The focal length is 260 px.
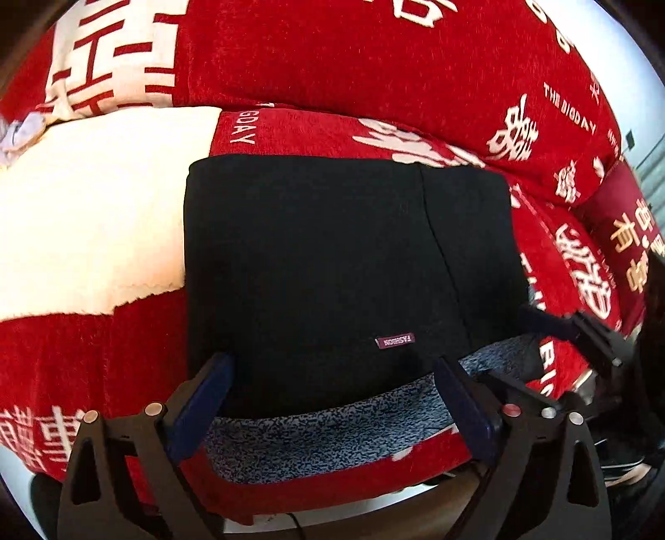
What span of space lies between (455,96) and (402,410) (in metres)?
0.515

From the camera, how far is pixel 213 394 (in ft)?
0.273

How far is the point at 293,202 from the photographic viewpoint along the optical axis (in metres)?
0.149

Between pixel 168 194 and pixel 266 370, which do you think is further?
pixel 168 194

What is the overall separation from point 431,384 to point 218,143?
1.109ft

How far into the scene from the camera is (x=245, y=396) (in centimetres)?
10.0

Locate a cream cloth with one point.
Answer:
(91, 207)

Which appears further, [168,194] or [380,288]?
[168,194]

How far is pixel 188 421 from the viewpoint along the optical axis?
0.064 meters

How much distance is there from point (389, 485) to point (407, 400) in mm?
100

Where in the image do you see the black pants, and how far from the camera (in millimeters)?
(332,266), 137 millimeters

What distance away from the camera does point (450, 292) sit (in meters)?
0.151

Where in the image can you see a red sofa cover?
(374, 62)

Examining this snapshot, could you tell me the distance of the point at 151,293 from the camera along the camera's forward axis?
0.519 feet

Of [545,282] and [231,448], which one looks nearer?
[231,448]

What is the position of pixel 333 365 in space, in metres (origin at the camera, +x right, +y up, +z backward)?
(0.000, -0.038, -0.115)

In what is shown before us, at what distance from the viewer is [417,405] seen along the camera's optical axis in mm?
114

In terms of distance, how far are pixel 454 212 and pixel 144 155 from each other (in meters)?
0.339

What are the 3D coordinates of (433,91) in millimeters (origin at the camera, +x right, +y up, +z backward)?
(179, 347, -339)

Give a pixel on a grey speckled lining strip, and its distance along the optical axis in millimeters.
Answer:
(324, 432), 98 millimeters

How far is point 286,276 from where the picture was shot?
0.128 metres
